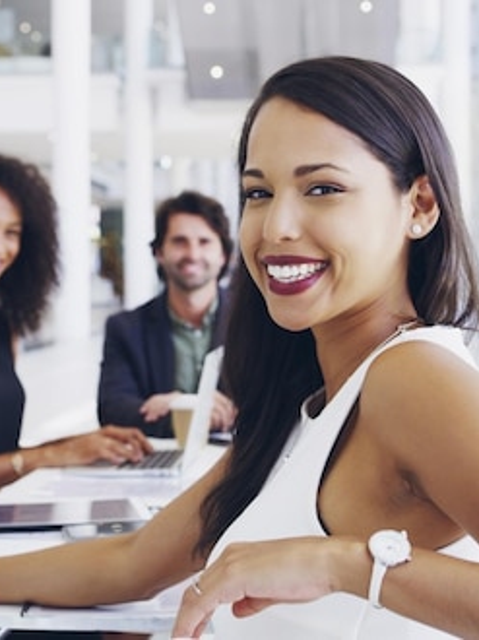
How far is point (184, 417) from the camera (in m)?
2.639
